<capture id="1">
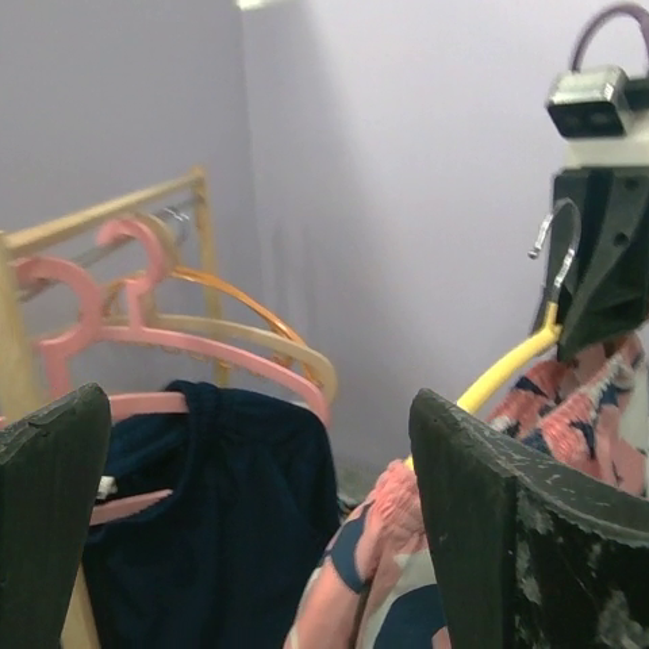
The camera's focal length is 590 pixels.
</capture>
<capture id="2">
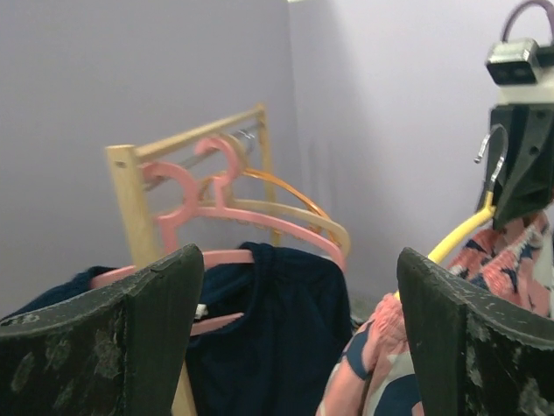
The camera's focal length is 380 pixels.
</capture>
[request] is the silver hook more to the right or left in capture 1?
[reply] right
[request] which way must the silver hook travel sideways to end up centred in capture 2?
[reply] left
